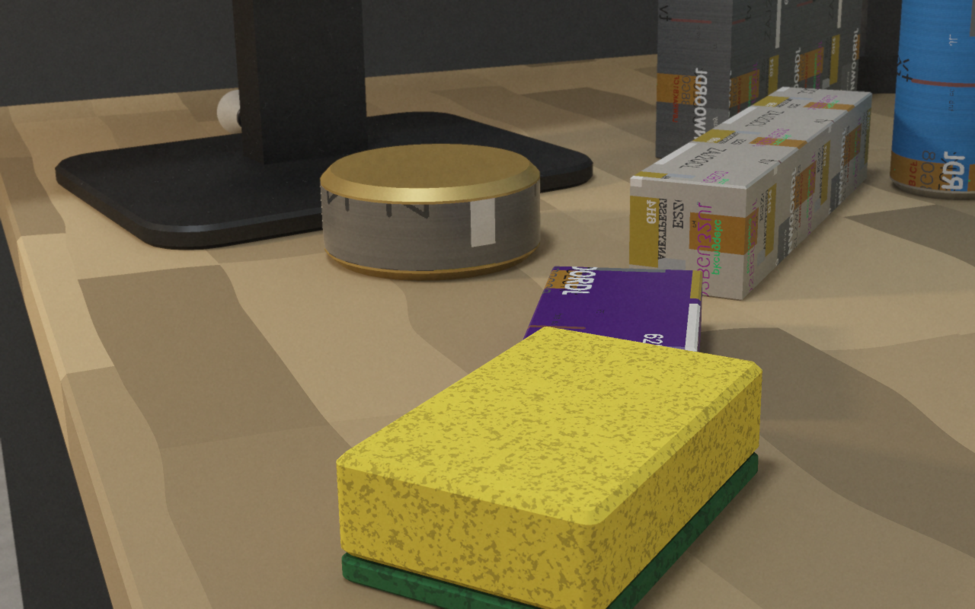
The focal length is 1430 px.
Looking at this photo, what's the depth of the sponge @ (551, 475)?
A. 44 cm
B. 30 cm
B
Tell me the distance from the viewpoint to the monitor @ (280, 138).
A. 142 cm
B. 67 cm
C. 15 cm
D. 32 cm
B
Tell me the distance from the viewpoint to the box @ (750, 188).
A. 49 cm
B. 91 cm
A
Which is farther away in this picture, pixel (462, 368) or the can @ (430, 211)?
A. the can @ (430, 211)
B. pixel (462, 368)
A
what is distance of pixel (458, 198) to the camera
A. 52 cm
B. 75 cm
A
